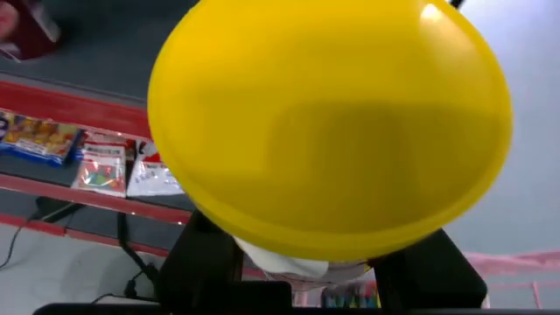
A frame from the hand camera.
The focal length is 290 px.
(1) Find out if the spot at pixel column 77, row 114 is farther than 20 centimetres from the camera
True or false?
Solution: true
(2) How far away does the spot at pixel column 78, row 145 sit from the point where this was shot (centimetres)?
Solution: about 67.2 centimetres
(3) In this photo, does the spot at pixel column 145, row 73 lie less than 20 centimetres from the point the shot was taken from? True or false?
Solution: false
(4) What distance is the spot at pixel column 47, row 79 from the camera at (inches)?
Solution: about 12.0 inches
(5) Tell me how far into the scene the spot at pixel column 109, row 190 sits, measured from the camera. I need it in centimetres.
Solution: about 65.1 centimetres
